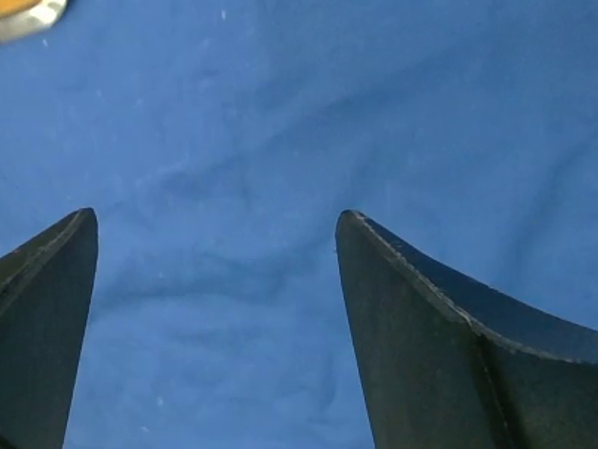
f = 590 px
how far ahead along the gripper direction is the cloth located at (347, 0)
0.141 m.
Which way should the end effector shift to line up with the cloth located at (347, 0), left or right?
Right.
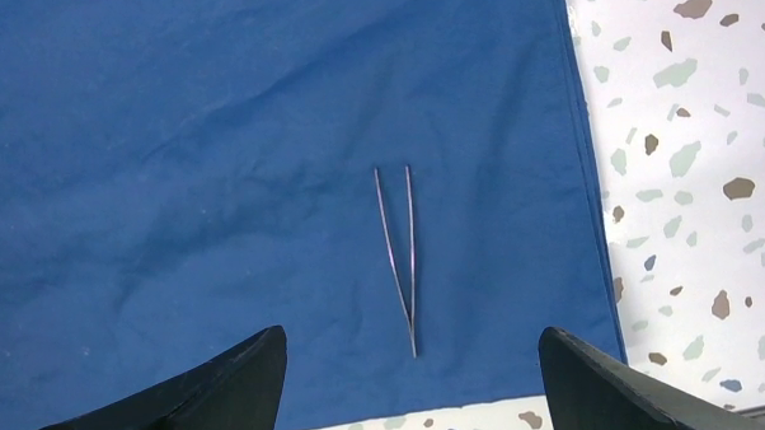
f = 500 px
how far ahead along the gripper direction is the cloth located at (198, 121)
0.205 m.
Which way should the end effector shift to line up with the cloth located at (198, 121), left or right?
Left.
